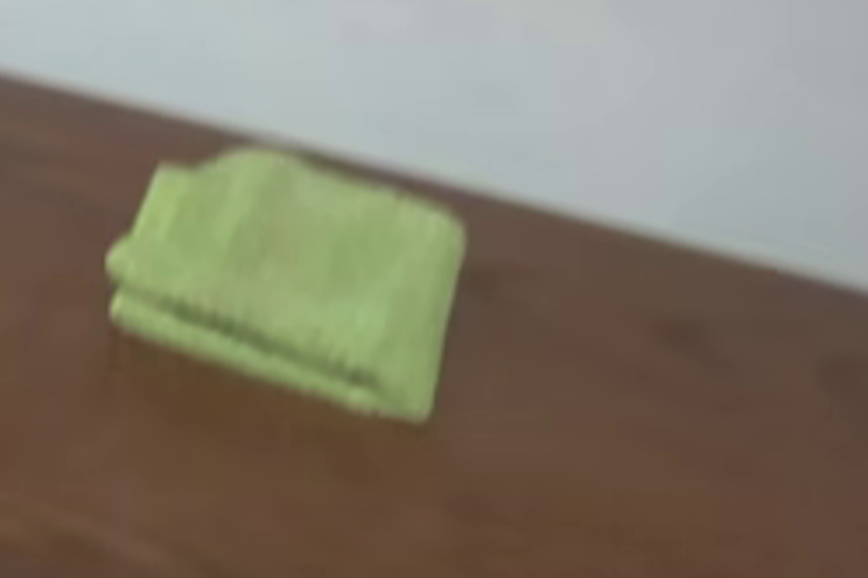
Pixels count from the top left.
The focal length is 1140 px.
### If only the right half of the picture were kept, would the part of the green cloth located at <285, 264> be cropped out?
Yes

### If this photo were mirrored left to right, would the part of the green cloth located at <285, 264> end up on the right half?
Yes

